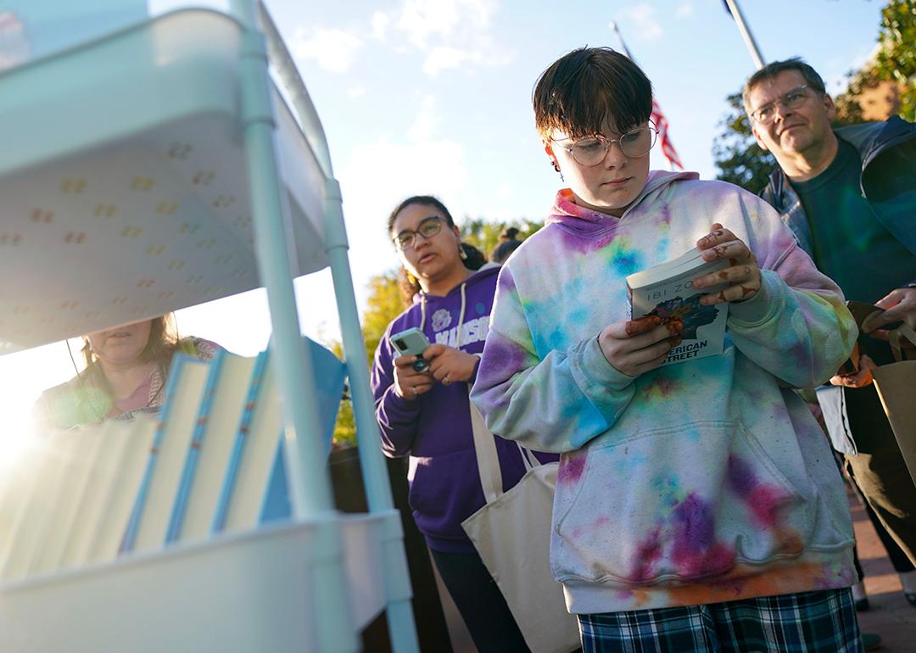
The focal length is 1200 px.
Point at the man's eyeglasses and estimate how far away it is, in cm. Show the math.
Location: (601, 145)
Edge pixels: (560, 148), (656, 135)
Size in pixels = sqrt((656 - 560)^2 + (148 - 135)^2) = 97 px
True size: about 13.7 cm
Distance from the camera = focal length * true size / size in pixels = 1200 * 13.7 / 97 = 169.5 cm
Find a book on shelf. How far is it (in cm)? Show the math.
Location: (167, 454)
Edge pixels: (141, 549), (194, 359)
Size in pixels = sqrt((194 - 141)^2 + (549 - 359)^2) = 197 px
True size: about 20.3 cm
Distance from the camera = focal length * true size / size in pixels = 1200 * 20.3 / 197 = 123.7 cm
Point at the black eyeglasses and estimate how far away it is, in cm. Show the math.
Location: (785, 101)
Edge pixels: (754, 119), (807, 88)
Size in pixels = sqrt((807 - 754)^2 + (119 - 88)^2) = 61 px
True size: about 12.4 cm
Distance from the camera = focal length * true size / size in pixels = 1200 * 12.4 / 61 = 243.9 cm
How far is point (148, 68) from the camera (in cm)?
116.2
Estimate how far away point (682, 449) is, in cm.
155.5
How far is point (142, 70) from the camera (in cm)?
116.1
